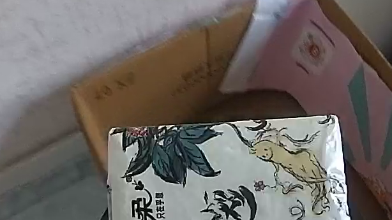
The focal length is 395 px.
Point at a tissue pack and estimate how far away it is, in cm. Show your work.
Position in the image: (229, 209)
Edges: (109, 218), (347, 203)
Size in pixels = √((347 − 109)² + (218 − 203)²) = 238 px
Physical size ≈ 6.1 cm
Distance from the camera = focal length × physical size / size in pixels = 395 × 6.1 / 238 = 10.1 cm
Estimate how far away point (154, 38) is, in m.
0.24
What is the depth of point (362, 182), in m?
0.27
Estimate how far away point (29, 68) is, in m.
0.19
